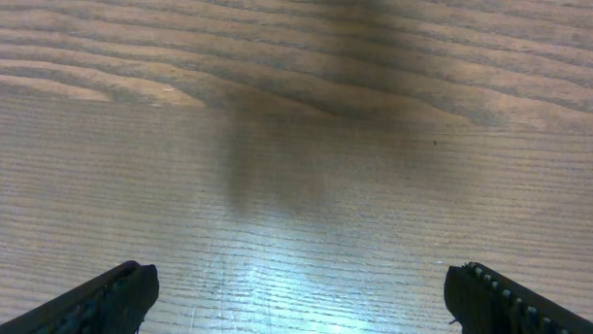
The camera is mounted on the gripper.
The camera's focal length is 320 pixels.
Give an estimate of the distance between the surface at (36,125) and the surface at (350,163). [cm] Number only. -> 20.0
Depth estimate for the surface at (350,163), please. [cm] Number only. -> 19.0
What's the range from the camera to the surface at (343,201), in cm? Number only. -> 18.9
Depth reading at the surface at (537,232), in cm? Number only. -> 18.2
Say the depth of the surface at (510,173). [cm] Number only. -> 18.4
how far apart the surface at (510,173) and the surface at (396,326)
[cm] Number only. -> 11.4
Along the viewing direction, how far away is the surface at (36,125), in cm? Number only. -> 20.2
